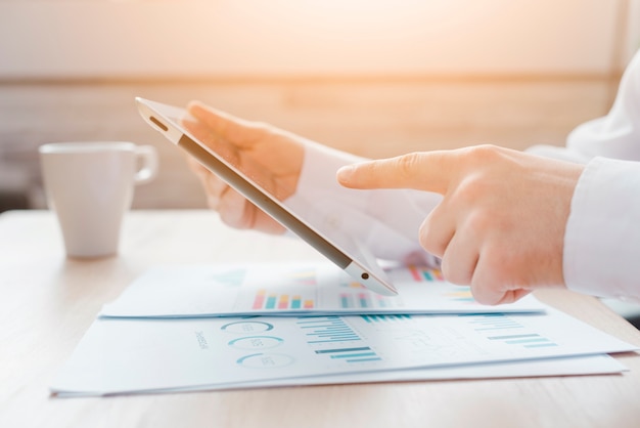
farthest of the white ceramic mug and the tablet computer ... The white ceramic mug
camera-to-stack of paper seen at (317, 333) distance ... 0.660 m
the point at (176, 311) camera distance ... 0.702 m
the point at (612, 271) camera distance ... 0.616 m
the point at (568, 214) camera range ... 0.615 m
the point at (84, 359) camera distance ... 0.614 m
point-to-point distance the stack of paper seen at (317, 333)–the tablet computer seen at (271, 204) ... 0.086 m
